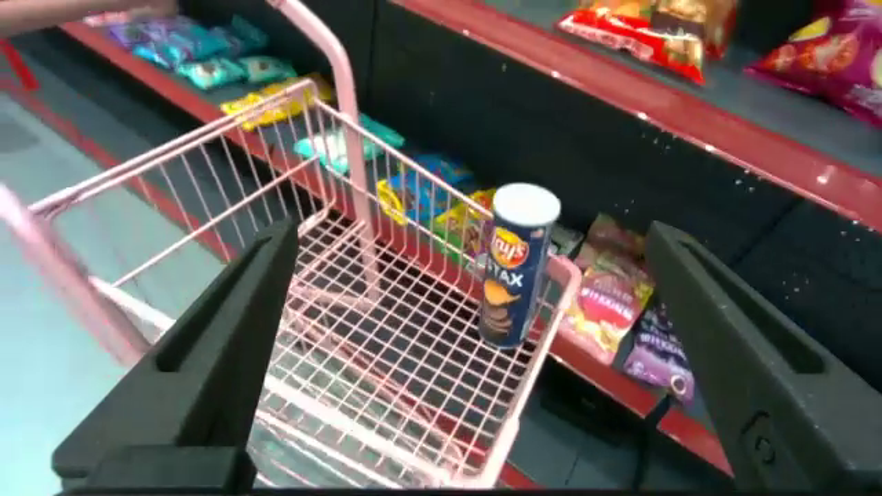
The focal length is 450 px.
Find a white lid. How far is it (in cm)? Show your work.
Location: (525, 201)
Opposite edges: (494, 205), (560, 205)
Apparent span = 560 - 494 = 66 px
True span ≈ 6.8 cm
Depth = focal length · true span / apparent span = 450 · 6.8 / 66 = 46.4 cm
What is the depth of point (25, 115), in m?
1.670
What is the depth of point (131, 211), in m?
1.475
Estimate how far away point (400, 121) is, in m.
1.049
